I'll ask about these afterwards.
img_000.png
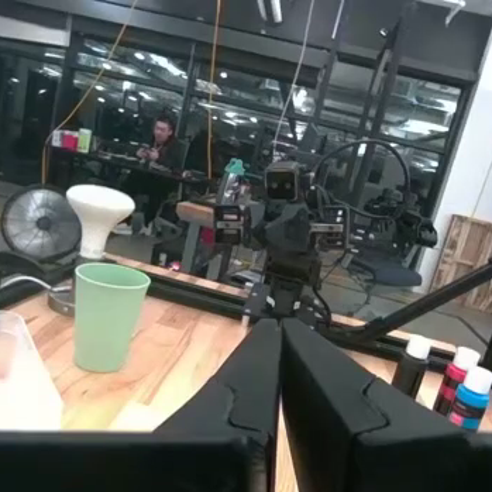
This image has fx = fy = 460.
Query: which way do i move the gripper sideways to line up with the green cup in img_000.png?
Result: Left
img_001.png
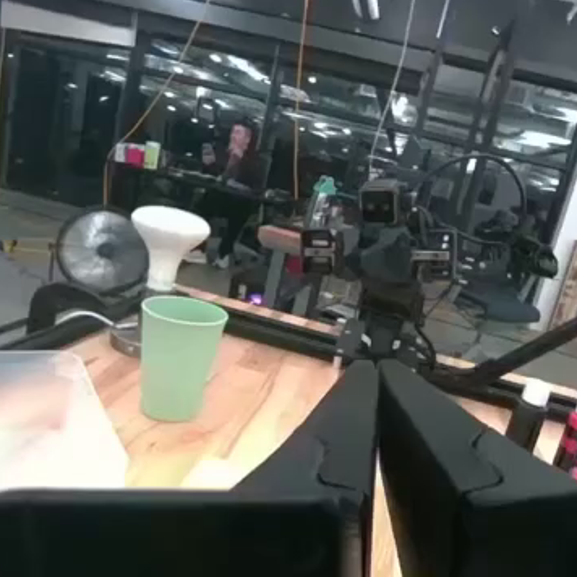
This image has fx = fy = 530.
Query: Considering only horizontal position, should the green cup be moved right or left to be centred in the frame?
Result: Right
